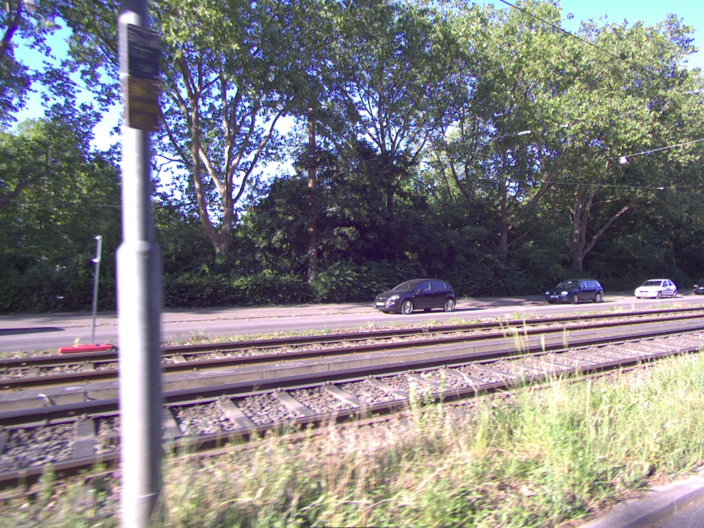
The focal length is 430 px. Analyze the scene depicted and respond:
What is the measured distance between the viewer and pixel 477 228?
27881 millimetres

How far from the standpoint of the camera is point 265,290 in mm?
21477

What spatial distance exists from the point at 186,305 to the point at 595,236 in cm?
3823

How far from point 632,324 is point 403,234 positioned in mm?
15221

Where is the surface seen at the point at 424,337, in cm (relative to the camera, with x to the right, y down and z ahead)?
(143, 140, 854)

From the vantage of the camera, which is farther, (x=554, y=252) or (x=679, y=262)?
(x=679, y=262)

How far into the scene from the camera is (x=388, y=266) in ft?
81.8

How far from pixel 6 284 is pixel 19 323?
11.3ft

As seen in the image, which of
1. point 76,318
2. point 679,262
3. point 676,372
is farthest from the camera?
point 679,262

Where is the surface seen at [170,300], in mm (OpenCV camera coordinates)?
(-7990, 1565, 19163)

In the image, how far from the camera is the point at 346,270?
2340cm

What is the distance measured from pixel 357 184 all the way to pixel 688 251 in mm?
43077

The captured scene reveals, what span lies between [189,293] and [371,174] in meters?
12.6

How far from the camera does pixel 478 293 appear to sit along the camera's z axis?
2927 centimetres

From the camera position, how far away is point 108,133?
5.68 ft

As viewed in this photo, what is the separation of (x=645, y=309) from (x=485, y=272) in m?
13.5

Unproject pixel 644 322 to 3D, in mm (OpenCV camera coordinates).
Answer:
(7605, 1455, 11212)

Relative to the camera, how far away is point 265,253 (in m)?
22.6

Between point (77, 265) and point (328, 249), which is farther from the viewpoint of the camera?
point (328, 249)

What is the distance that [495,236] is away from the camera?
33901mm

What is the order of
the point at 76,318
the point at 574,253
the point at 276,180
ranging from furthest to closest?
1. the point at 574,253
2. the point at 276,180
3. the point at 76,318

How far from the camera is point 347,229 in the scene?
72.6 feet
